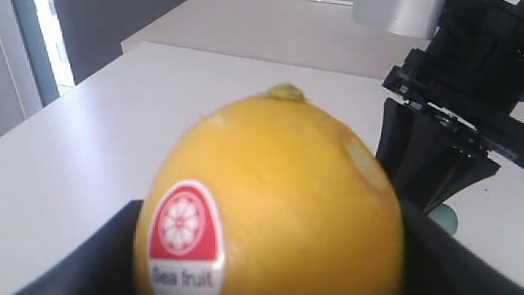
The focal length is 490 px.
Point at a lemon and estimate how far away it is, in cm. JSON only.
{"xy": [270, 233], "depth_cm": 8.1}
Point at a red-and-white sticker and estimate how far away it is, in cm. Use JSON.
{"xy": [185, 240], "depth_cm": 8.4}
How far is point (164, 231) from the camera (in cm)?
8.6
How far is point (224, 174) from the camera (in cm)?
8.6
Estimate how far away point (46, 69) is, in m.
1.002
